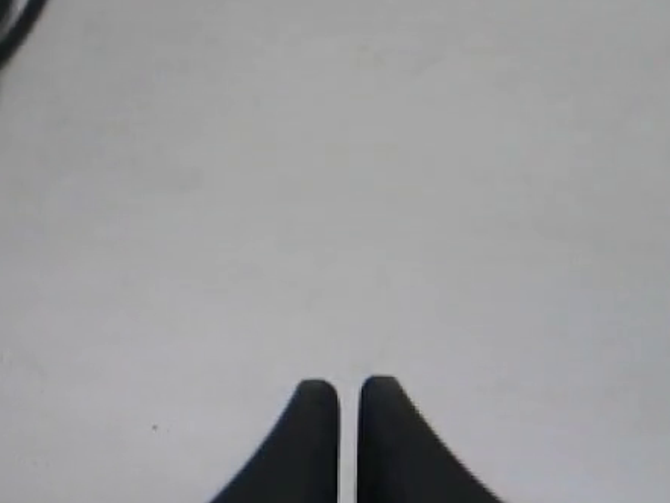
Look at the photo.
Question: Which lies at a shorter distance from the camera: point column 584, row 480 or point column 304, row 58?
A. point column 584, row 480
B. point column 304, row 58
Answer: A

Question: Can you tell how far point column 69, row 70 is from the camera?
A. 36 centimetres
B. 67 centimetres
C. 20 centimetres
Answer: A

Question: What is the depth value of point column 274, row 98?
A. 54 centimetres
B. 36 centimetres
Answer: B

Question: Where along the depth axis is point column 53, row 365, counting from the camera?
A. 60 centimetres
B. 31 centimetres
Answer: B

